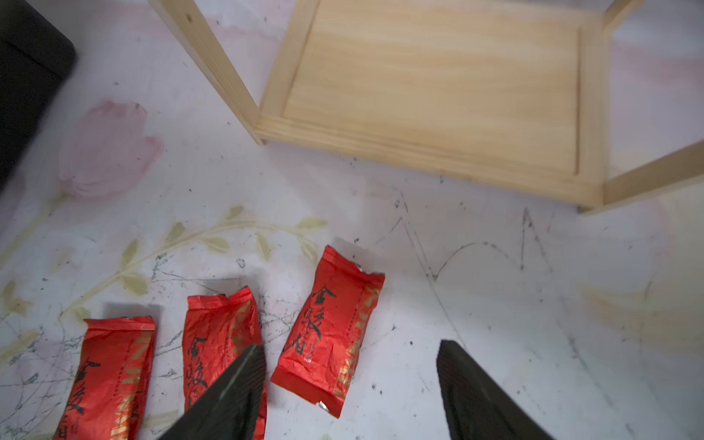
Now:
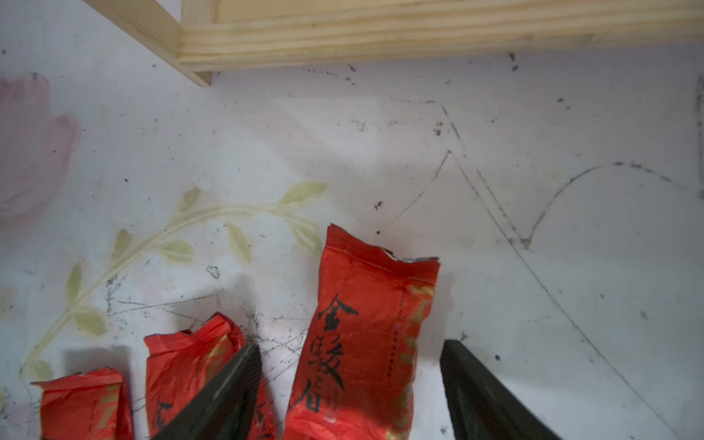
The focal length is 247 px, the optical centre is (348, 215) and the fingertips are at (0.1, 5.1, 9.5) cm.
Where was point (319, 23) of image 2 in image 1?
[341, 135]
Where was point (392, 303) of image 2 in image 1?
[356, 294]
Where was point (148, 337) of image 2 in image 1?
[190, 296]
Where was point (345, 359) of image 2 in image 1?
[324, 321]
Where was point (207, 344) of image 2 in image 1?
[235, 306]
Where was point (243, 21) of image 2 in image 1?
[299, 121]
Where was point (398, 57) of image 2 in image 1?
[380, 162]
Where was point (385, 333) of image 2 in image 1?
[349, 309]
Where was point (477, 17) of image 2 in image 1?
[421, 156]
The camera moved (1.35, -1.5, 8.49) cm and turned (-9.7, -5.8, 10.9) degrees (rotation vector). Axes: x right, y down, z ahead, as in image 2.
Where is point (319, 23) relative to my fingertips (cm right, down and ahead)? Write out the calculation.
In image 1: (341, 135)
Lens distortion: small
With the camera's turn undone = (341, 135) rotated by (9.7, 5.8, -10.9) degrees = (346, 87)
Disparity in y = 87 − 23 = 64 px
Pixels from centre = 87 − 215 = -128 px
Depth = (focal length × move down − pixels from centre × move ahead) ÷ disparity = (247 × (-1.5) − (-128) × 8.49) ÷ 64 = (-370.5 − (-1086.72)) ÷ 64 = 716.22 ÷ 64 = 11.2 cm
Right of the camera ≈ -1.3 cm
Down from the camera ≈ -8.1 cm
Offset = (right, down, depth) − fingertips = (-1.3, -8.1, 11.2) − (0.1, 5.1, 9.5) = (-1.4, -13.2, 1.7) cm
Between the fingers? no
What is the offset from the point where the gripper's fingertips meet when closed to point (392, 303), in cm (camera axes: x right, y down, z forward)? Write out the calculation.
In image 1: (356, 294)
Lens distortion: small
With the camera's turn undone = (356, 294) rotated by (9.7, 5.8, -10.9) degrees = (391, 246)
Disparity in y = 246 − 303 = -57 px
Pixels from centre = 246 − 215 = 31 px
Depth = (focal length × move down − pixels from centre × move ahead) ÷ disparity = (247 × (-1.5) − 31 × 8.49) ÷ (-57) = (-370.5 − 263.19) ÷ (-57) = -633.69 ÷ (-57) = 11.1 cm
Right of the camera ≈ 2.0 cm
Down from the camera ≈ 3.7 cm
Offset = (right, down, depth) − fingertips = (2.0, 3.7, 11.1) − (0.1, 5.1, 9.5) = (1.9, -1.4, 1.6) cm
Between the fingers? no
